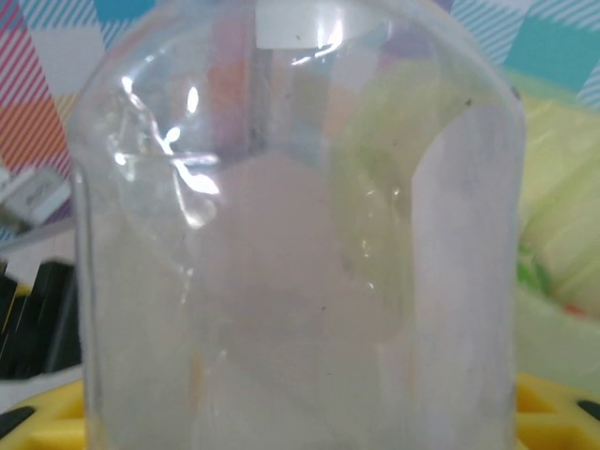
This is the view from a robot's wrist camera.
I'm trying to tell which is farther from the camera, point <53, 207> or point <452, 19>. Point <452, 19>.
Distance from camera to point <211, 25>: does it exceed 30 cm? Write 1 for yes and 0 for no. 0
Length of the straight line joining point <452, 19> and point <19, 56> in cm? Somewhere around 55.3 cm.
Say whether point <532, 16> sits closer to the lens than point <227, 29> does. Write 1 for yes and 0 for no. 0
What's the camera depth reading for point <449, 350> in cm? Maybe 11.1 cm.
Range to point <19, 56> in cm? It's roughly 46.8 cm from the lens.
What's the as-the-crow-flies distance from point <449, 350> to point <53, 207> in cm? Roughly 24.9 cm in a straight line.
